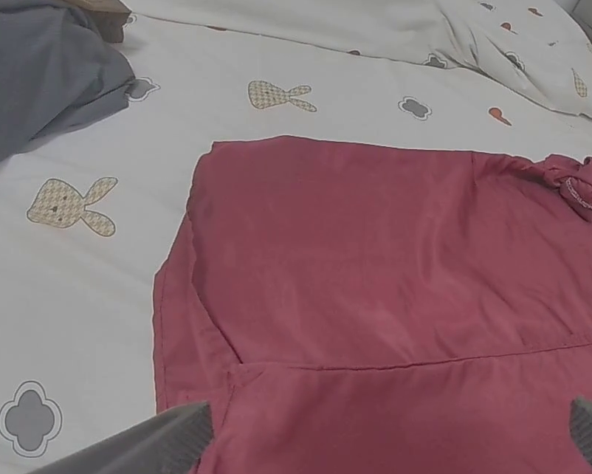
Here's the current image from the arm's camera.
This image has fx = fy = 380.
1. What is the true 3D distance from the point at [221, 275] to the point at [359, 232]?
about 121 millimeters
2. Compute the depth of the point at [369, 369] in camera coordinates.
about 249 millimeters
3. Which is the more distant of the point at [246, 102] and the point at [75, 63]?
the point at [246, 102]
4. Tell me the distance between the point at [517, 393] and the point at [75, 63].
about 492 millimeters
